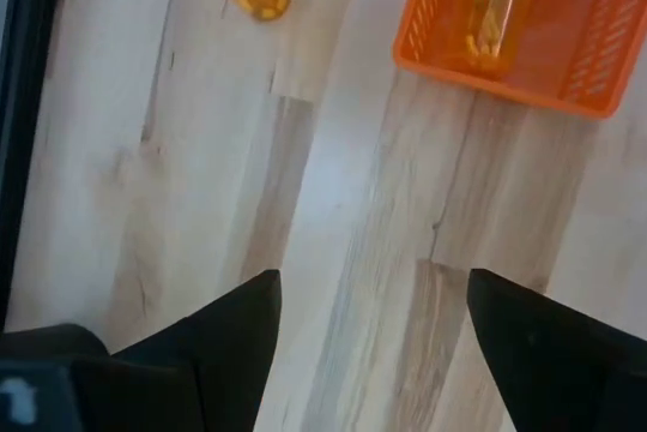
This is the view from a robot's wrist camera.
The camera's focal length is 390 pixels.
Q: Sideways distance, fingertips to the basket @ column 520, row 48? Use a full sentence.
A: Lining my fingers up with the basket @ column 520, row 48 takes a sideways move of 0.100 meters to the right.
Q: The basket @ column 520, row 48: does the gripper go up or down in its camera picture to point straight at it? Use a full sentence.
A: For pointing at the basket @ column 520, row 48, the required shift in the wrist image is up.
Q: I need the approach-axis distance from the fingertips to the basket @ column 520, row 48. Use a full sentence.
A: Along the tool axis, the basket @ column 520, row 48 sits beyond the tool tip by 0.166 meters.
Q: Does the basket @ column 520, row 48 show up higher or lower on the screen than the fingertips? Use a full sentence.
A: In the picture, the basket @ column 520, row 48 appears higher than the fingertips.
